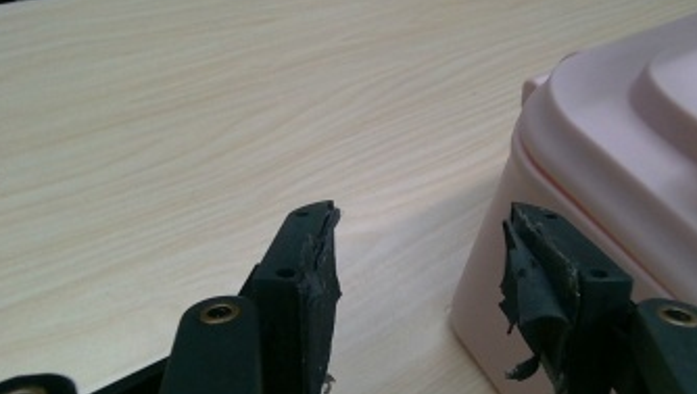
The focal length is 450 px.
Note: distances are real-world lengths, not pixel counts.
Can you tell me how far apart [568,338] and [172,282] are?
218 millimetres

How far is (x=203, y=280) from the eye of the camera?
24.8 cm

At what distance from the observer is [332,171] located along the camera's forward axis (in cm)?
30.1

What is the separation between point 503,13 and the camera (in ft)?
1.463

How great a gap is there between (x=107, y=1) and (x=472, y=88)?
33.3cm

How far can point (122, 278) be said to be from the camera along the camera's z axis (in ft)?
0.812

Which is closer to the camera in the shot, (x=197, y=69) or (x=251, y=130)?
(x=251, y=130)

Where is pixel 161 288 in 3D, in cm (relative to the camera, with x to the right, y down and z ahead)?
(-9.7, 4.8, 24.4)

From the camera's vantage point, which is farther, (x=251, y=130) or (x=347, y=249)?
(x=251, y=130)

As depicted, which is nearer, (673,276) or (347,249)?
(673,276)

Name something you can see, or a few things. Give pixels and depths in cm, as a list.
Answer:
- pink box (660, 176): 10.3 cm

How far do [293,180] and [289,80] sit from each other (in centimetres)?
10.5

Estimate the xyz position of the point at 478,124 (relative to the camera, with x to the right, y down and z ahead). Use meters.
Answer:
(0.098, -0.055, 0.337)

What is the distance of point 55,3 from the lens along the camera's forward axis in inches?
16.58

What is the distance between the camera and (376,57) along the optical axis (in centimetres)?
38.7

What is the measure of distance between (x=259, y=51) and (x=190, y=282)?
0.218 metres

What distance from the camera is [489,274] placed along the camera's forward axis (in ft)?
0.572

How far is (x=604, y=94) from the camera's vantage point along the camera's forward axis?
122mm
